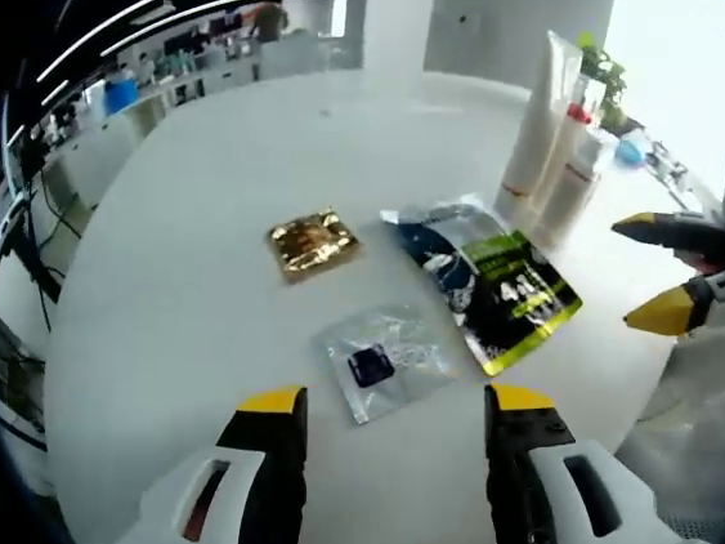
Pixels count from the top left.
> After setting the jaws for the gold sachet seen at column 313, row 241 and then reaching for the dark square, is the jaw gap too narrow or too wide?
Too wide
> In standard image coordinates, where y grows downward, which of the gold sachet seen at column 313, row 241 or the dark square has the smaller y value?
The gold sachet
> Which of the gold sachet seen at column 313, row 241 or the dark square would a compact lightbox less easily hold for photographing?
The gold sachet
